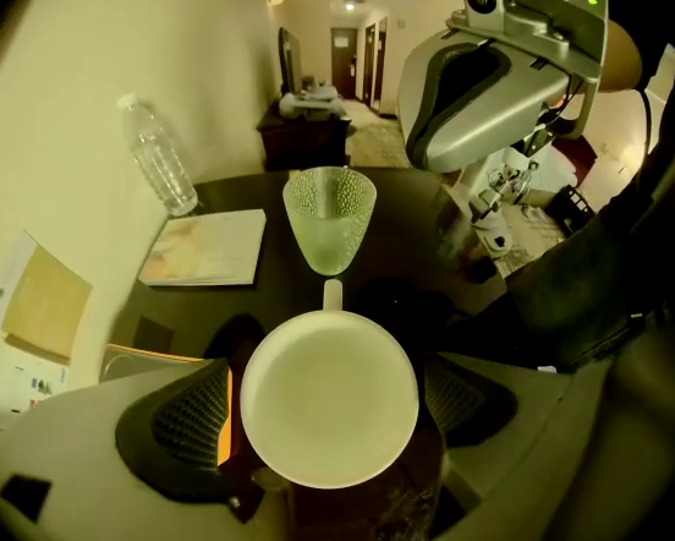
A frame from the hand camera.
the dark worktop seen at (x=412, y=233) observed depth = 0.253 meters
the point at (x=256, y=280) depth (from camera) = 0.204 meters
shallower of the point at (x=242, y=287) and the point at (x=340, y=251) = the point at (x=340, y=251)
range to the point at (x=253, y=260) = 0.207 meters
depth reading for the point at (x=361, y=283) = 0.206 meters
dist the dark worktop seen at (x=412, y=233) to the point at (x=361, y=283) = 0.115 meters
